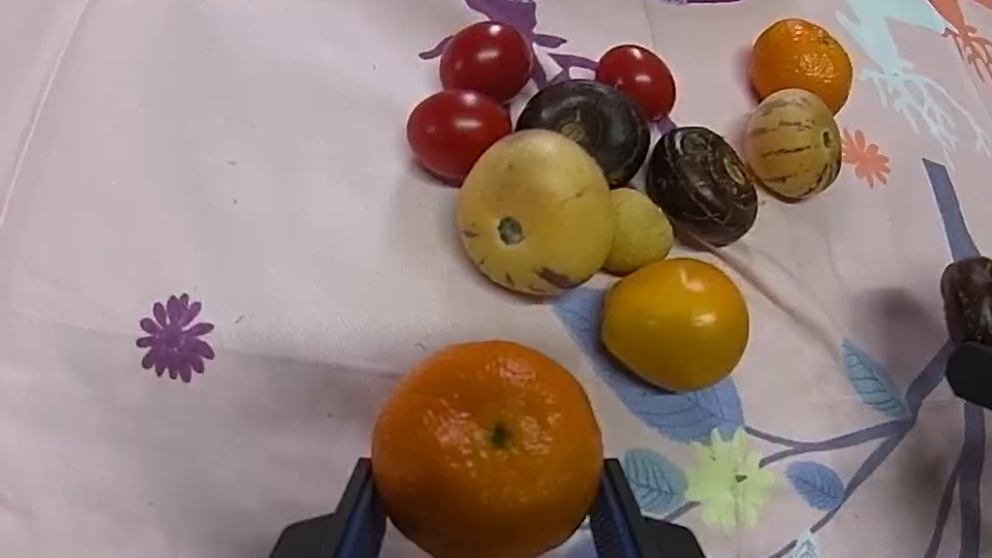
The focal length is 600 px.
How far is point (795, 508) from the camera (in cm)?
17.2
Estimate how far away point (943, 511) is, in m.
0.179
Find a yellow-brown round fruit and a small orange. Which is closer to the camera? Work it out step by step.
Yellow-brown round fruit: pixel (536, 210), depth ≈ 15.0 cm
Small orange: pixel (794, 52), depth ≈ 20.2 cm
Depths: 15.0 < 20.2
Answer: yellow-brown round fruit
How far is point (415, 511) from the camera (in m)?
0.099
